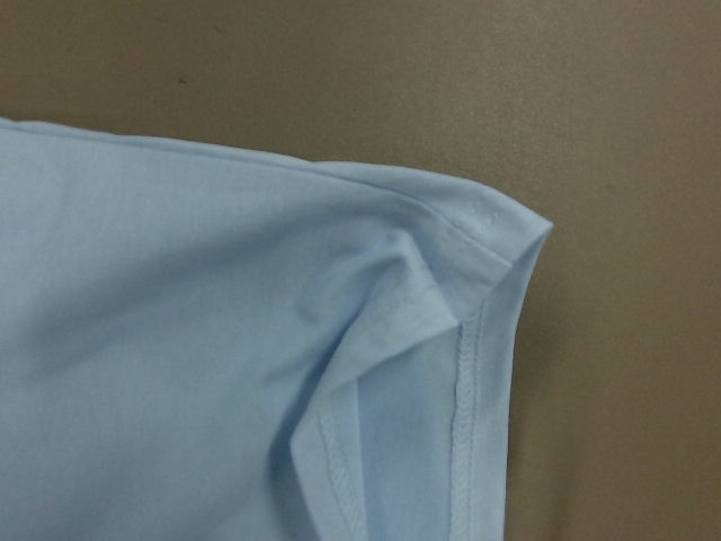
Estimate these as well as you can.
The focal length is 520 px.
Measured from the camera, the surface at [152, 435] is 0.16m away.
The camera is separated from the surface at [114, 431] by 0.15m.
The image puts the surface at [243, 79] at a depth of 0.17m.
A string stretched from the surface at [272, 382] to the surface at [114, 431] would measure 0.05m.
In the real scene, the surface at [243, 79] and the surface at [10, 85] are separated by 0.07m, point to point.
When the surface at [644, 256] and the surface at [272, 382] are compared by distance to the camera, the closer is the surface at [272, 382].
